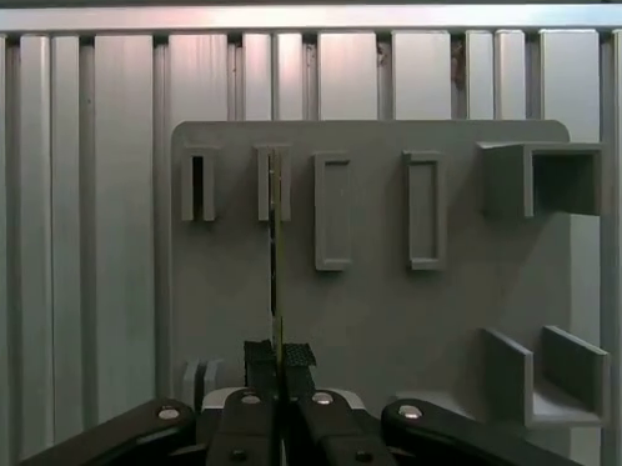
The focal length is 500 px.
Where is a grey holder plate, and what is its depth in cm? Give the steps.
Location: (425, 284)
Opposite edges: (157, 274), (570, 274)
Size in the image = 570 - 157 = 413 px
Physical size ≈ 21.6 cm
Depth = focal length * physical size / size in the image = 500 * 21.6 / 413 = 26.2 cm
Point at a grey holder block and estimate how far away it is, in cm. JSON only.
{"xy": [552, 165], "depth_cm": 24.5}
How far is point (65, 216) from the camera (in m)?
0.264
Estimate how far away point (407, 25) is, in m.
0.263
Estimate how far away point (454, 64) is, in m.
0.266
